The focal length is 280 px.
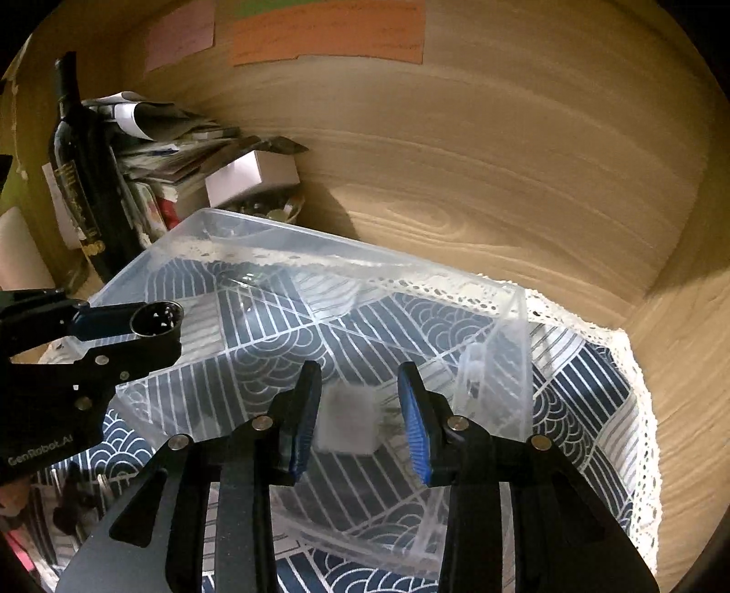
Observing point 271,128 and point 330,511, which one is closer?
point 330,511

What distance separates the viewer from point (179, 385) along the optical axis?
0.549 ft

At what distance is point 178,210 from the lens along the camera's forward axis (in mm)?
233

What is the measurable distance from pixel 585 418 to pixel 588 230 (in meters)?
0.17

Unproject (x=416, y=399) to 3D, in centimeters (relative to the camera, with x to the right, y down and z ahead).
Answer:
(2.0, 3.3, 8.9)

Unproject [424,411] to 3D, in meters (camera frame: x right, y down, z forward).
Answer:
(0.021, 0.034, 0.082)

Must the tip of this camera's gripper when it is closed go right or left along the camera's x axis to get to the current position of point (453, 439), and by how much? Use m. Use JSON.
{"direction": "right", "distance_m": 0.026}

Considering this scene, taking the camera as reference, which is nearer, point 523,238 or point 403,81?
point 403,81

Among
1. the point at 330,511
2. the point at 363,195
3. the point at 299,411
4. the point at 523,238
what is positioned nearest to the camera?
the point at 299,411

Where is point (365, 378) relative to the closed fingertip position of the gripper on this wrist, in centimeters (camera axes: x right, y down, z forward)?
(0.4, 1.6, 6.0)

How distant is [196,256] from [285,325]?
0.12 meters

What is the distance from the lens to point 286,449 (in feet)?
0.23

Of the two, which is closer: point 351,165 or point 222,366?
point 222,366

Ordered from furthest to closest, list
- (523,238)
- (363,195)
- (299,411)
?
(363,195)
(523,238)
(299,411)

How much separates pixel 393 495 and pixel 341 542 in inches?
1.64

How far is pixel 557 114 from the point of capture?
0.489 feet

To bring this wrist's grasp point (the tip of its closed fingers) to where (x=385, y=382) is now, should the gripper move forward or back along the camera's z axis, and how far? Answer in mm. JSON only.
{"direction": "forward", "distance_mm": 58}

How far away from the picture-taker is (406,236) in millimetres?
290

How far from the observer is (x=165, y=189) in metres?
0.21

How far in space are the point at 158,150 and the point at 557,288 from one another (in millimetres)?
437

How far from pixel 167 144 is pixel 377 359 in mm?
273

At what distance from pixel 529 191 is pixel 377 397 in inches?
8.62

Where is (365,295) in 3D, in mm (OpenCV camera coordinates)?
(6, -6, 242)

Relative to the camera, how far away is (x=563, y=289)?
0.25 m

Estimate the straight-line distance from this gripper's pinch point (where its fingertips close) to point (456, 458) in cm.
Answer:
7.1

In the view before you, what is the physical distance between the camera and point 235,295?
237 millimetres

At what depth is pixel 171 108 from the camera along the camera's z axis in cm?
20.1
